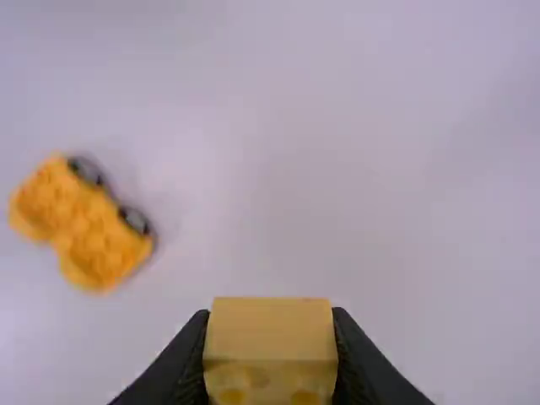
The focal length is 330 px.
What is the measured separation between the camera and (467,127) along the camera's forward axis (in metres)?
0.26

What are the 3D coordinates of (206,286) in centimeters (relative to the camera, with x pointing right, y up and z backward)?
(-5.1, -6.3, -25.9)

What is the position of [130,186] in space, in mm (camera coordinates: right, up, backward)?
(-107, 15, -250)

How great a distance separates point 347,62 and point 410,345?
0.23 m

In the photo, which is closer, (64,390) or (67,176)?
(67,176)

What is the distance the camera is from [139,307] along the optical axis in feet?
0.85

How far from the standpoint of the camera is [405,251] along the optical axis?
26.3cm

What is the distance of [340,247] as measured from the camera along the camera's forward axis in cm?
26.1

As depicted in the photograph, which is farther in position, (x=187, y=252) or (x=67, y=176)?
(x=187, y=252)

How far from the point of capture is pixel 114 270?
0.23 meters

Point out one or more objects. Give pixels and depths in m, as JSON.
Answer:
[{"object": "yellow block", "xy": [271, 346], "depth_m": 0.083}]

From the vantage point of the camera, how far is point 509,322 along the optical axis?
271mm

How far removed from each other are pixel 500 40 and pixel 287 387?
0.30 metres

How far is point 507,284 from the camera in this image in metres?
0.27

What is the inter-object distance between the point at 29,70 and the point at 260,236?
21.0 centimetres

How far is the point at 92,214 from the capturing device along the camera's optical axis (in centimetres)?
23.1

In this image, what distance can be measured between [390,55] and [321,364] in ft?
0.79
